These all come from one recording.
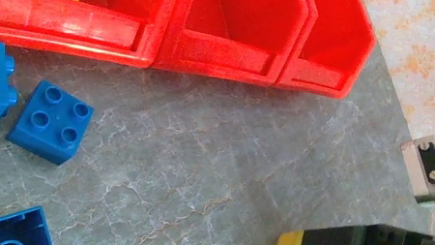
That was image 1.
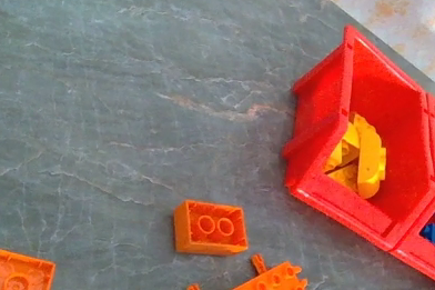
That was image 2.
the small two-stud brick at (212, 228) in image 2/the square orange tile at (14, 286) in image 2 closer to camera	The square orange tile
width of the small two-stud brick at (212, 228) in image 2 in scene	36 mm
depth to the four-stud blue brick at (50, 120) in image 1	193 mm
